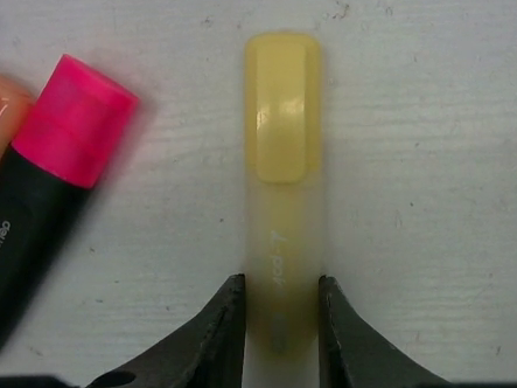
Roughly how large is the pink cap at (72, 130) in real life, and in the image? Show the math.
Physical size ≈ 3.3 cm
Endpoints: (48, 172), (105, 76)
Size in pixels = √((105 − 48)² + (172 − 76)²) = 112 px
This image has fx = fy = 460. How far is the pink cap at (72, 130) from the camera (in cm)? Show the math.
Depth = focal length × physical size ÷ size in pixels = 460 × 3.3 ÷ 112 = 13.6 cm
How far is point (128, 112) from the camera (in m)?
0.14
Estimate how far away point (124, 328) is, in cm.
15.3
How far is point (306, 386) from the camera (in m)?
0.15
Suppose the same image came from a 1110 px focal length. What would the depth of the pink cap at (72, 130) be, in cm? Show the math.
Depth = focal length × physical size ÷ size in pixels = 1110 × 3.3 ÷ 112 = 32.7 cm
